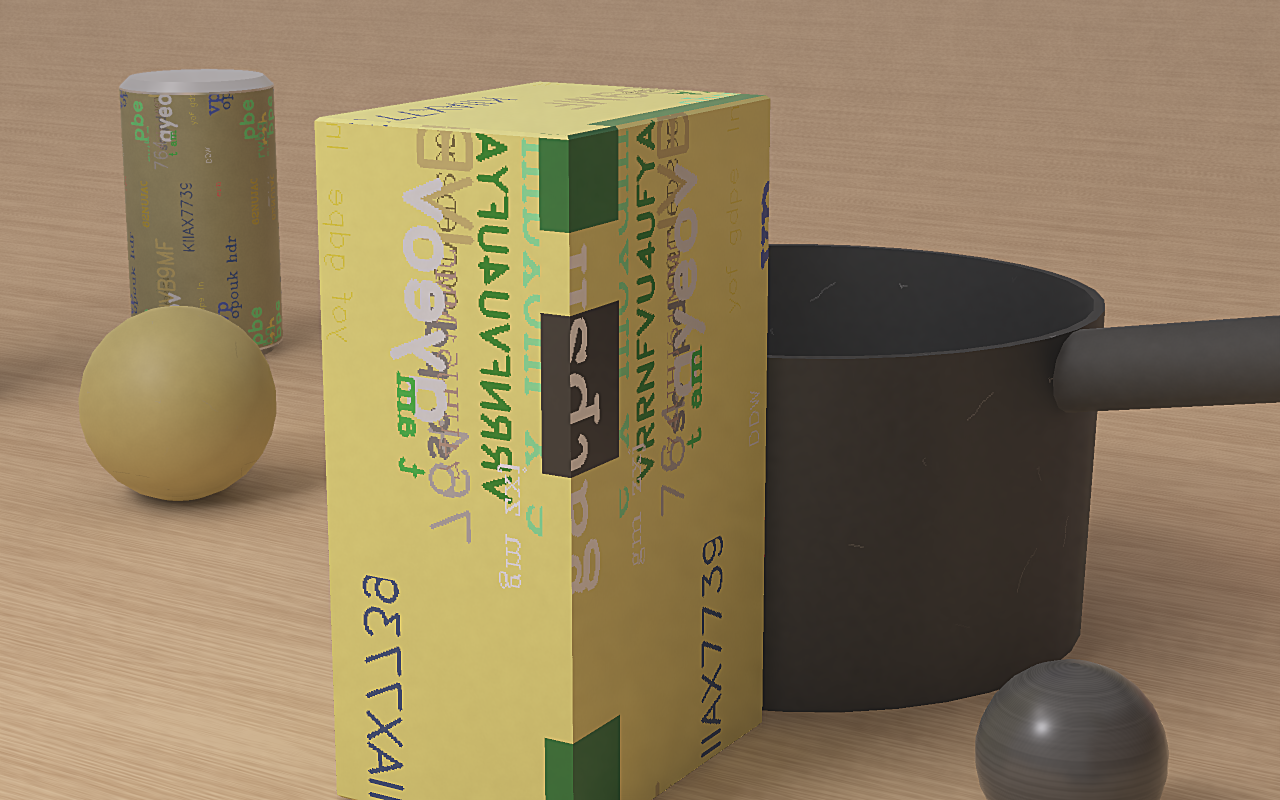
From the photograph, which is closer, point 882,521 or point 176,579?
point 882,521

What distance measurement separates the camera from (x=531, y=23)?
113.86 inches

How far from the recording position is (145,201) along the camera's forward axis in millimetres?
986

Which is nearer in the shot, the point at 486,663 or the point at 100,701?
the point at 486,663

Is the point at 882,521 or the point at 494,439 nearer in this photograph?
the point at 494,439

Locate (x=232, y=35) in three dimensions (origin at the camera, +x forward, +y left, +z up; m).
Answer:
(2.711, 0.481, 0.430)

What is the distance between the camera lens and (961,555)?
1.957ft

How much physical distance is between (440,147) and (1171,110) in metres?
1.551

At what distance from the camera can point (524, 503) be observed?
0.500 meters

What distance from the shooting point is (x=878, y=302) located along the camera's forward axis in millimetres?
734

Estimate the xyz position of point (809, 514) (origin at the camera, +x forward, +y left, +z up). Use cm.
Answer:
(58.5, -4.3, -2.9)

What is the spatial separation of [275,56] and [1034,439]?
6.373 ft

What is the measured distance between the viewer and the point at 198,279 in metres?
0.988

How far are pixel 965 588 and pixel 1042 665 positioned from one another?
3.42 inches

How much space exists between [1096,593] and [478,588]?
0.253 m

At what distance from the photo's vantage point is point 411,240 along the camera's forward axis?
1.642 feet

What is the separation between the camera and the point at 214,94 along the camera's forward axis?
0.971 meters
